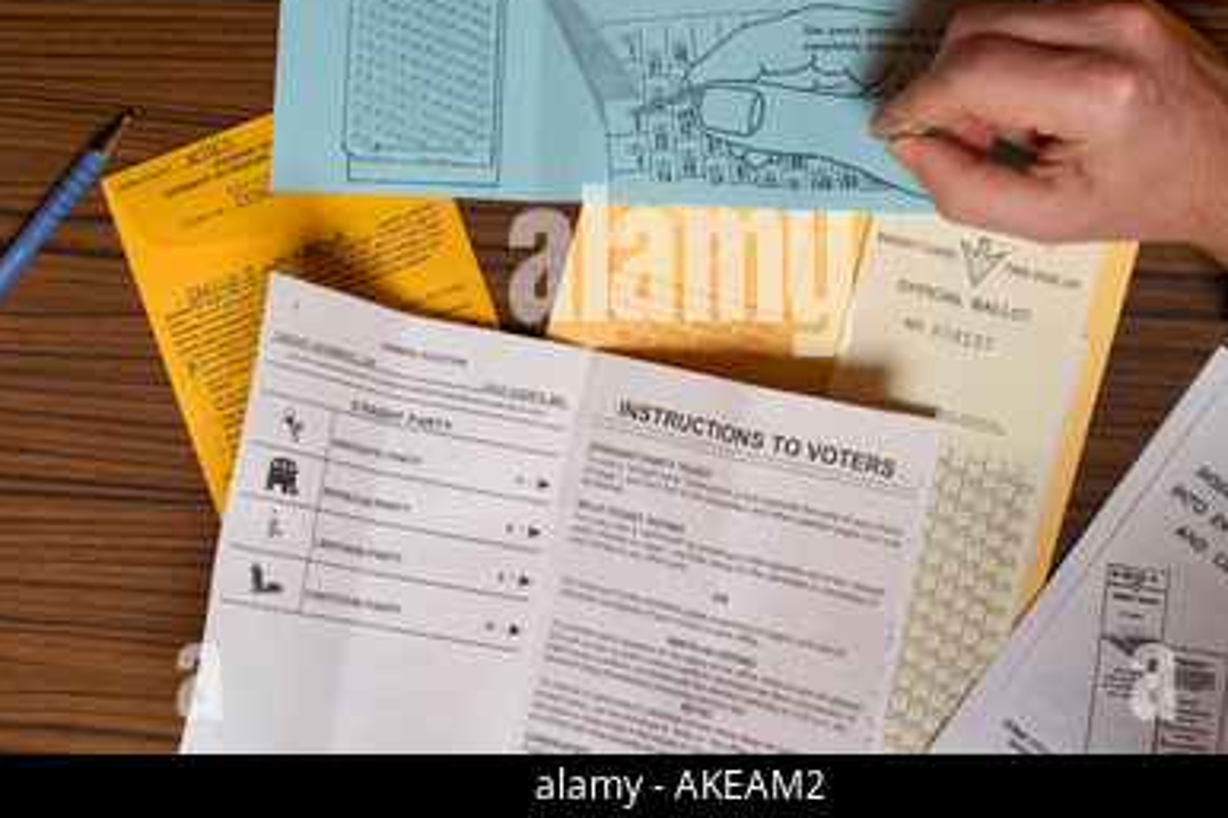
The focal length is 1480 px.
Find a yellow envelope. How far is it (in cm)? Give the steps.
Location: (252, 240)
Edge pixels: (138, 284), (469, 243)
Apparent span = √((469 − 138)² + (284 − 243)²) = 334 px
Actual span ≈ 10.4 cm
Distance from the camera = focal length × actual span / apparent span = 1480 × 10.4 / 334 = 46.1 cm
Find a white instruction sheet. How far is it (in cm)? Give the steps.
Location: (548, 552)
Edge pixels: (224, 533), (911, 571)
Apparent span = √((911 − 224)² + (571 − 533)²) = 688 px
Actual span ≈ 21.6 cm
Distance from the camera = focal length × actual span / apparent span = 1480 × 21.6 / 688 = 46.5 cm
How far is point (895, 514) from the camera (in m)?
0.461
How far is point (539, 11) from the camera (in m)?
0.458
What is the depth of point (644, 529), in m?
0.466
